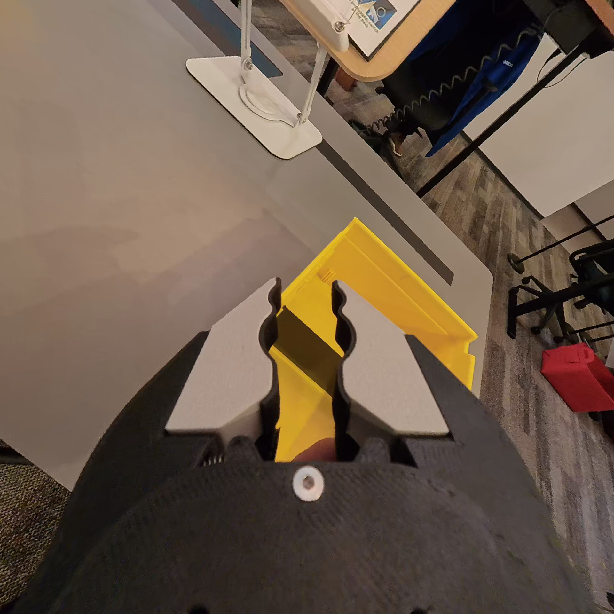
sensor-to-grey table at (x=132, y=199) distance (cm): 29
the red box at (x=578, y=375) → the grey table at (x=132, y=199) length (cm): 274
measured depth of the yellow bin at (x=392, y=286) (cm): 33
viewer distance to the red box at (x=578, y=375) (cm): 186
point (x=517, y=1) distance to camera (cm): 122
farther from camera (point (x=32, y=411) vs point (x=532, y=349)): point (x=532, y=349)
